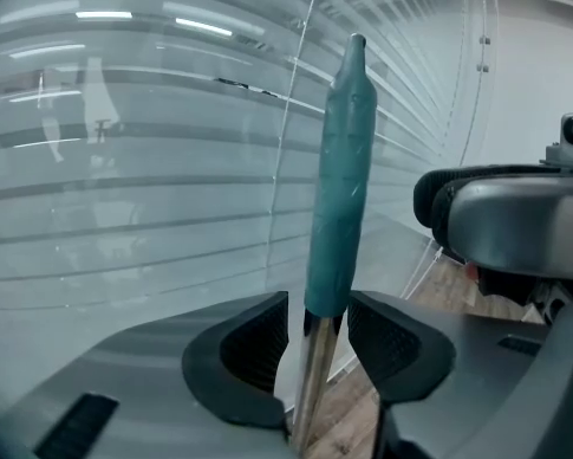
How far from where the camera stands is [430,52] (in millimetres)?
168

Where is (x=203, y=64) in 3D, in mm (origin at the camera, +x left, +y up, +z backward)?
(64, 111, -92)

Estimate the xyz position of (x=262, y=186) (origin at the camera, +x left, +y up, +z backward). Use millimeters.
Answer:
(22, 39, -161)

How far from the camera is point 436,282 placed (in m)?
1.048

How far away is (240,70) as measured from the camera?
104 mm

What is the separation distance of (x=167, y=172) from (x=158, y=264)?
77mm

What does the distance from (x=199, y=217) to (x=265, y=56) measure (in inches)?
5.55

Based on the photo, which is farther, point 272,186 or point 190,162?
point 272,186

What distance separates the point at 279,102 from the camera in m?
0.131

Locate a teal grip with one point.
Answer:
[340, 186]

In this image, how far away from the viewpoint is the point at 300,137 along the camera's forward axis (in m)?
0.158

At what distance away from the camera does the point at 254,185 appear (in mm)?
156

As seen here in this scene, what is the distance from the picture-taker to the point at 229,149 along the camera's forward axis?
0.131 metres

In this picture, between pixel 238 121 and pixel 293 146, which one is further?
pixel 293 146

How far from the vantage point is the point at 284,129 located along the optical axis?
145mm

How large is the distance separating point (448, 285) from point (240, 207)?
157.1cm

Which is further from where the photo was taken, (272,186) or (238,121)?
(272,186)
